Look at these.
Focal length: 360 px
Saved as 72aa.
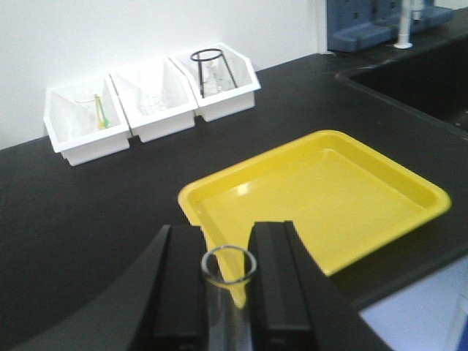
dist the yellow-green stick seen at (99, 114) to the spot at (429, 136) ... 28.2 in
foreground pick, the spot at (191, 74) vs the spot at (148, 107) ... the spot at (191, 74)
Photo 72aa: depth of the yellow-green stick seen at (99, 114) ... 34.2 in
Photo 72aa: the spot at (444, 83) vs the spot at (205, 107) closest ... the spot at (205, 107)
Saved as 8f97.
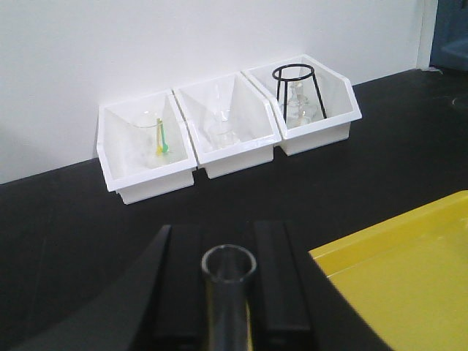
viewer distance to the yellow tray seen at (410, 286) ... 17.0 in
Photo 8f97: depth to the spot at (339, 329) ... 2.8 in
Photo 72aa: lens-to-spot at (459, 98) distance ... 45.9 in
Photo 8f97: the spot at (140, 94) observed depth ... 30.4 in
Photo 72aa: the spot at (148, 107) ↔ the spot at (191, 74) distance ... 7.7 in
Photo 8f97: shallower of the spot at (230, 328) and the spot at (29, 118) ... the spot at (230, 328)
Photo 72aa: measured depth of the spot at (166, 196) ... 25.8 in
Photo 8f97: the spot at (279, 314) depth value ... 3.2 in
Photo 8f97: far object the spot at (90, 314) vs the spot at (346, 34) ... the spot at (346, 34)
